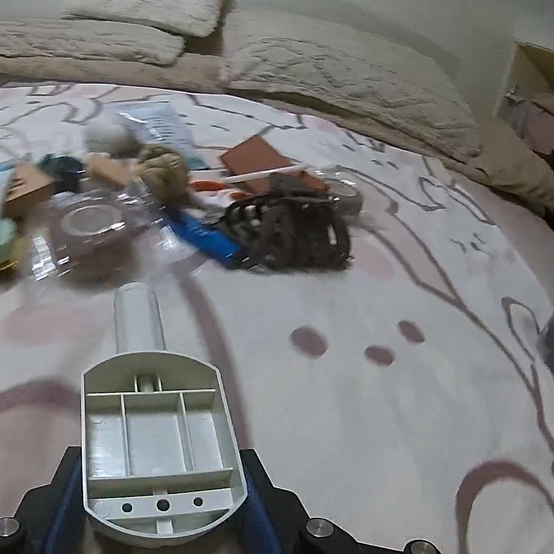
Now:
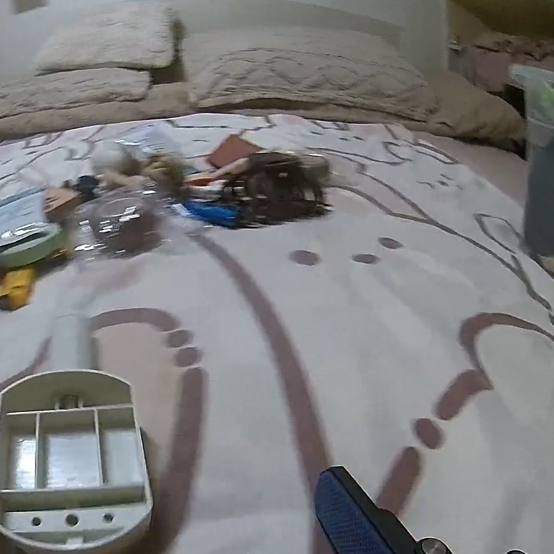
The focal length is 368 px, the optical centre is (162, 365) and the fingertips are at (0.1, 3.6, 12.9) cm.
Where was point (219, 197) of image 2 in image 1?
[222, 217]
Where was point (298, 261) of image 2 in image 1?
[299, 346]
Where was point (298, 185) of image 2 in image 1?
[321, 221]
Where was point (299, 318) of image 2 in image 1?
[276, 457]
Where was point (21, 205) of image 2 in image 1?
out of view
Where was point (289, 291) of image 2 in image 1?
[275, 400]
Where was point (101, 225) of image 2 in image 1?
[62, 241]
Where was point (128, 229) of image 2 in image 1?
[90, 257]
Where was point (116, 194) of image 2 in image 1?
[91, 195]
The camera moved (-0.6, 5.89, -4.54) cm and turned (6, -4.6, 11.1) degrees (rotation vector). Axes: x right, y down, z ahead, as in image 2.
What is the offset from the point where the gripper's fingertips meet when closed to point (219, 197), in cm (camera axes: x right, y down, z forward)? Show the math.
In image 1: (222, 217)
Lens distortion: too large to triangulate
Depth ≈ 28.3 cm
Right of the camera ≈ 4.8 cm
Down from the camera ≈ -14.0 cm
From the fingertips = (right, down, depth) - fingertips = (4.8, -14.0, 28.3) - (0.1, 3.6, 12.9) = (4.7, -17.6, 15.4) cm
Is that point where the fingertips would close? no
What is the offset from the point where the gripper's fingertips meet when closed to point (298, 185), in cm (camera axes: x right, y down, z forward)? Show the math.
In image 1: (321, 221)
Lens distortion: too large to triangulate
Depth ≈ 25.3 cm
Right of the camera ≈ 10.9 cm
Down from the camera ≈ -14.2 cm
From the fingertips = (right, down, depth) - fingertips = (10.9, -14.2, 25.3) - (0.1, 3.6, 12.9) = (10.8, -17.8, 12.4) cm
Is that point where the fingertips would close? no
